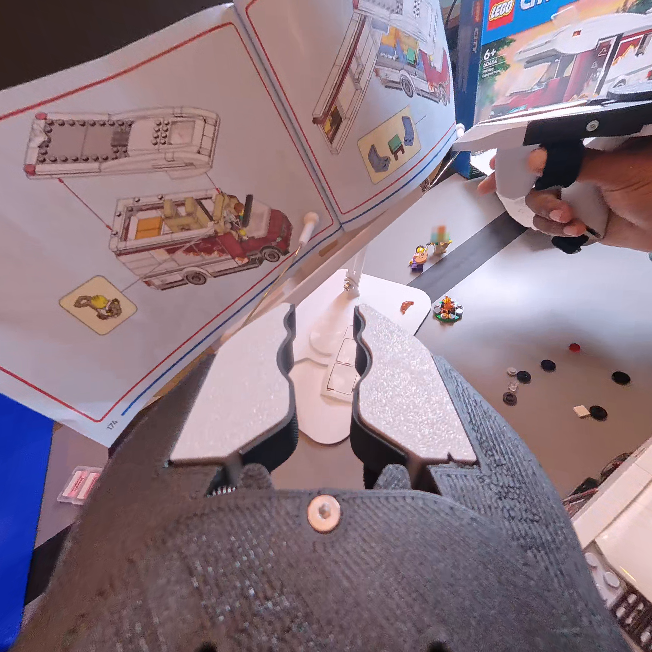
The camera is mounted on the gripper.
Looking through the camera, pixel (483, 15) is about 0.345 meters away.
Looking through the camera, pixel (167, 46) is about 0.125 meters away.
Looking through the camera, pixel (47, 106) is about 0.108 meters away.
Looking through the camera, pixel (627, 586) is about 0.123 meters away.
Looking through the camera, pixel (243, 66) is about 0.141 meters away.
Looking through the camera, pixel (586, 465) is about 0.210 meters away.
